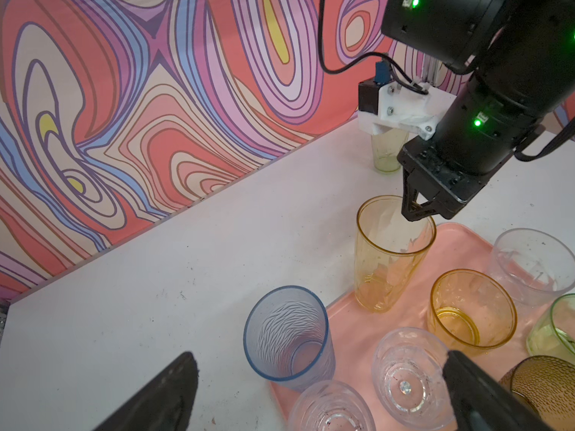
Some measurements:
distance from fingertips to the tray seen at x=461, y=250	39 cm
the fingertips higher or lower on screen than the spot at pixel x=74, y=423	Higher
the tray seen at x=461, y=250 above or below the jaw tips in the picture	Above
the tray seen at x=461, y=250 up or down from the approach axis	Down
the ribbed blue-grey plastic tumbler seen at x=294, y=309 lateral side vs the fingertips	Left
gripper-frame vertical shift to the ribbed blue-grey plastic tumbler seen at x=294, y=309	Down: 13 cm
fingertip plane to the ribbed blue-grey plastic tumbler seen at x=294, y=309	16 cm
